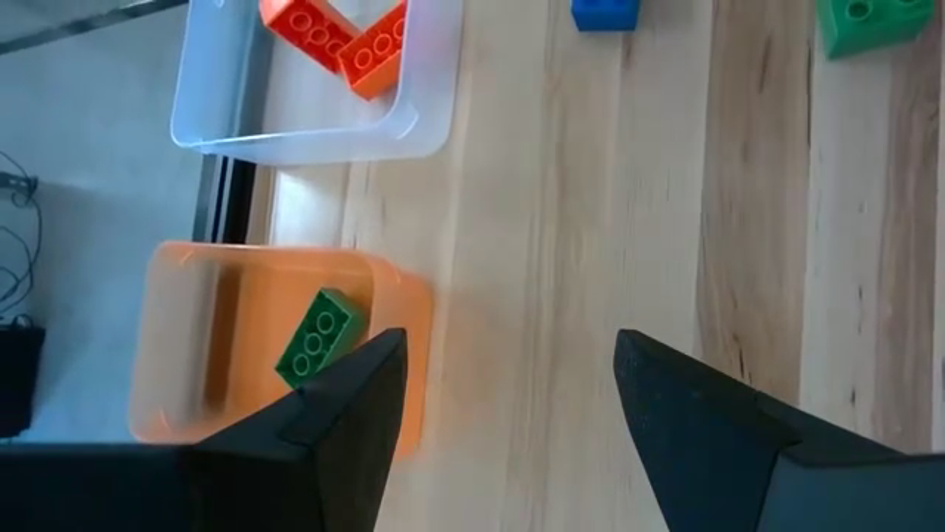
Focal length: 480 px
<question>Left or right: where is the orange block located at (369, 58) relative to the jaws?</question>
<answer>Left</answer>
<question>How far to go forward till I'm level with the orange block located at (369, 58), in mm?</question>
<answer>242 mm</answer>
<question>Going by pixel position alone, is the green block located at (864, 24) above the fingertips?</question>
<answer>Yes</answer>
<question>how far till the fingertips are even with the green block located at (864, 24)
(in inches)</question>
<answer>4.7 in</answer>
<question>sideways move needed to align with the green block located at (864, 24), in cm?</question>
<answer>Right: 14.8 cm</answer>
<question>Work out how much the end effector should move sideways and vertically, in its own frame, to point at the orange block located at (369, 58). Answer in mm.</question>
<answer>Left: 80 mm, then up: 79 mm</answer>
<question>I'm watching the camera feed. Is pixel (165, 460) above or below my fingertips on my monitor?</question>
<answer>Below</answer>
